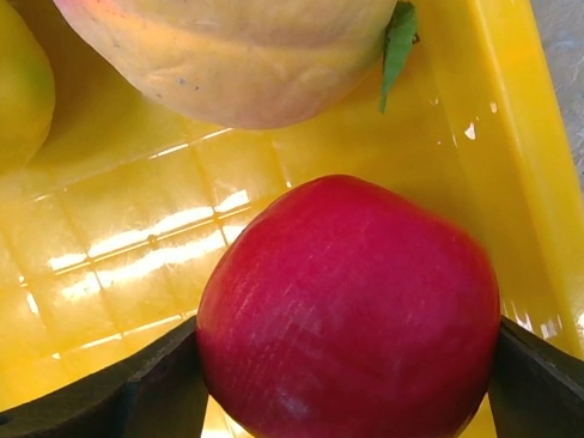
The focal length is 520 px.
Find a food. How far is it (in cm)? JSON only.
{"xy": [351, 310], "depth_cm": 10.5}
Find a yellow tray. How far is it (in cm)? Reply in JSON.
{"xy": [12, 283], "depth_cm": 18.9}
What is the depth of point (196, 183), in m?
0.177
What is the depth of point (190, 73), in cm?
10.9
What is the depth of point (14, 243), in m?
0.186
